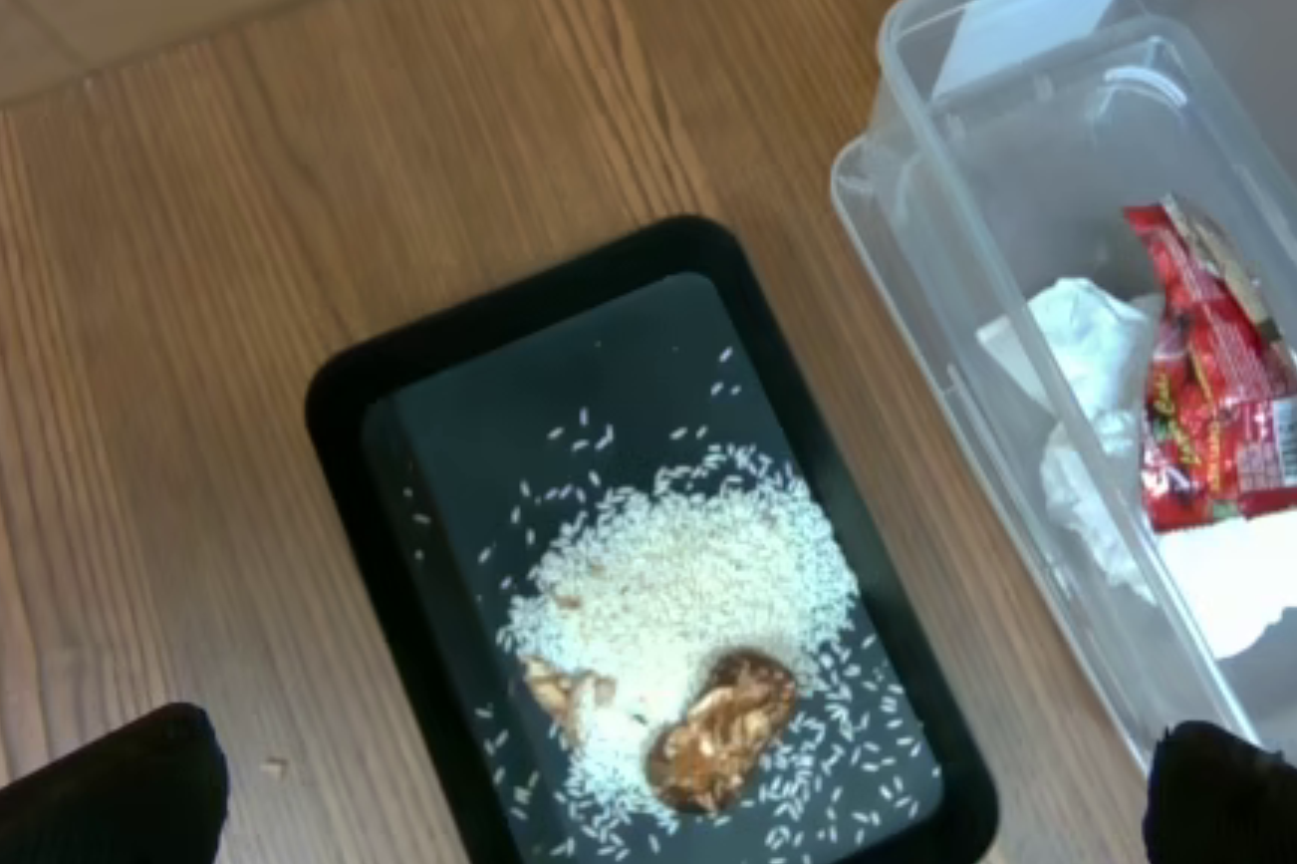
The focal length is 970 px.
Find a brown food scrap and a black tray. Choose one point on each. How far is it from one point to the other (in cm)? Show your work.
Brown food scrap: at (703, 757), depth ≈ 38.0 cm
Black tray: at (638, 327), depth ≈ 42.4 cm
Difference across the image ≈ 17.5 cm
Depth difference = 42.4 - 38.0 = 4.4 cm
Straight-line distance = √(difference across the image² + depth difference²) = √(17.5² + 4.4²) = 18.0 cm
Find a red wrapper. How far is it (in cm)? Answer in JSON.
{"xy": [1235, 458], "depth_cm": 35.9}
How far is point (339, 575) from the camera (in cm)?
40.2
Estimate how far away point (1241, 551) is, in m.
0.383
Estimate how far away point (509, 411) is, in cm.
41.6
